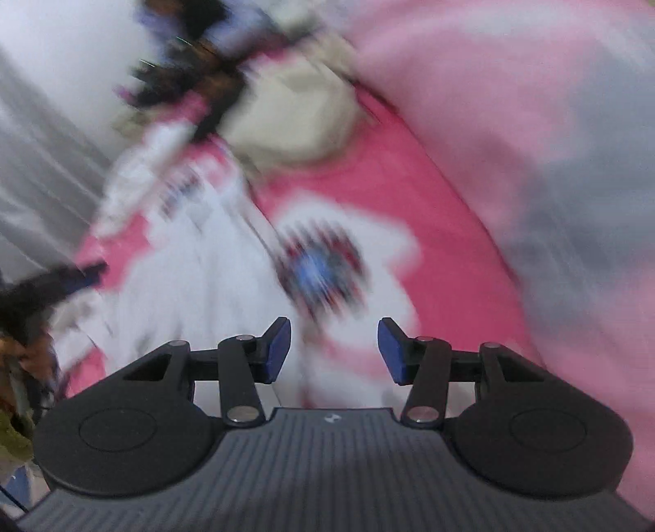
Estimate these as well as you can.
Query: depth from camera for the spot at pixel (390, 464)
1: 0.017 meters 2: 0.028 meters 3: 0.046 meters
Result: 3: 0.046 meters
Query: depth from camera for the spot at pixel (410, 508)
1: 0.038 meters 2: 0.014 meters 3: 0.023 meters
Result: 1: 0.038 meters
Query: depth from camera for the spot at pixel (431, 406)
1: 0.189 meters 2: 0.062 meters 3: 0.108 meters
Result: 2: 0.062 meters
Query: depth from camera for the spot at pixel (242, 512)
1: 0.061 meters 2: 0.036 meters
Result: 2: 0.036 meters
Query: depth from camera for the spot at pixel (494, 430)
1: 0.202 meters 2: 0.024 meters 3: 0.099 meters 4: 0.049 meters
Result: 4: 0.049 meters
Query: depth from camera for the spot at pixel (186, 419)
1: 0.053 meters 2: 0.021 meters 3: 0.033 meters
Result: 1: 0.053 meters
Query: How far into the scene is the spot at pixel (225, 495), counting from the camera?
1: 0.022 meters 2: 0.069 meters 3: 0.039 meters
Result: 3: 0.039 meters
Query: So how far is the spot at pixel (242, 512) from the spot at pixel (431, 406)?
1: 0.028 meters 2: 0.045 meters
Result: 2: 0.045 meters
